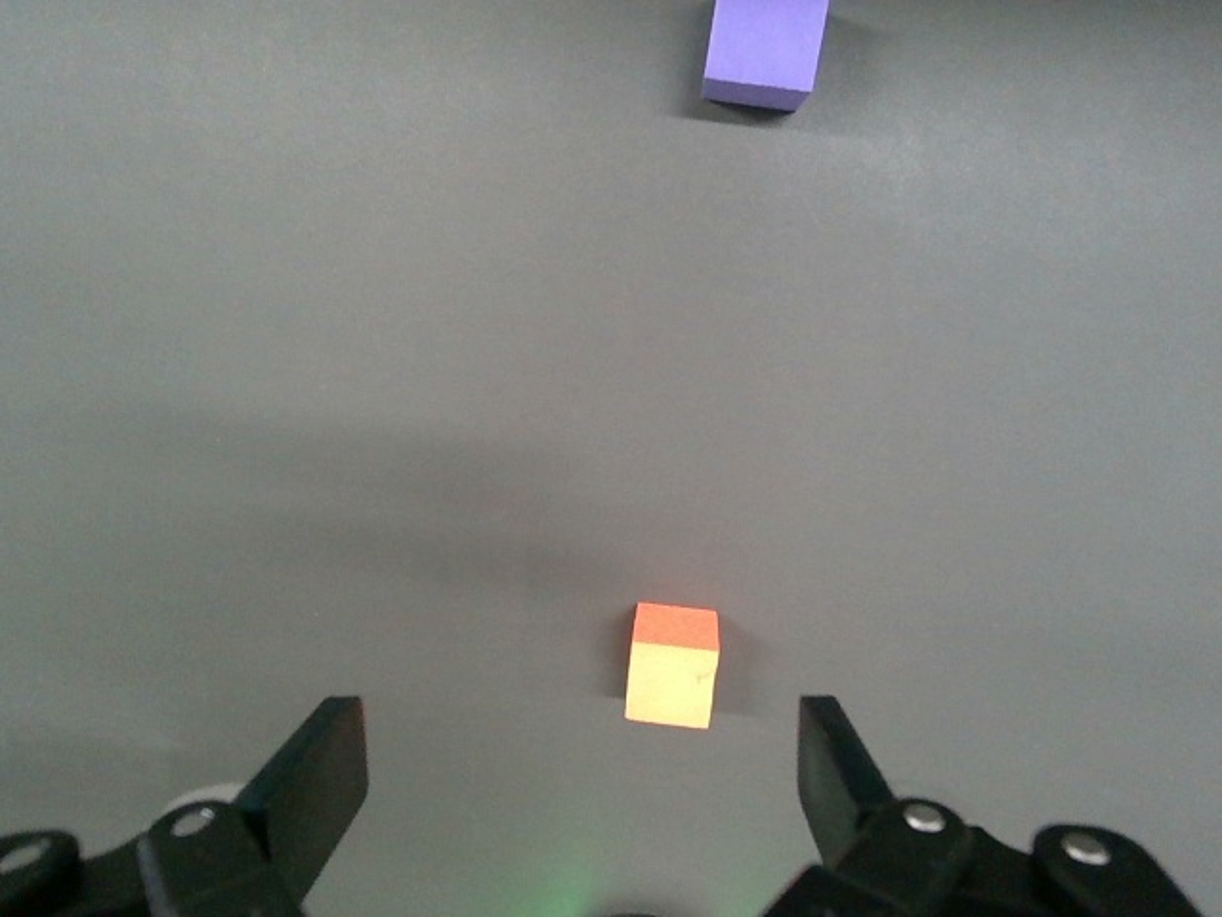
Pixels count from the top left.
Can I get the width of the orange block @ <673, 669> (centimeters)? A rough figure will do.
6 cm
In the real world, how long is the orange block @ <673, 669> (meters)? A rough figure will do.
0.08 m
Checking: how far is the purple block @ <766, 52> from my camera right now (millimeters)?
411 mm
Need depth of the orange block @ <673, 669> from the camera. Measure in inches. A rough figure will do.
20 in
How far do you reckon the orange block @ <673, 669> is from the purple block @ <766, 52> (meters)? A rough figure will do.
0.39 m
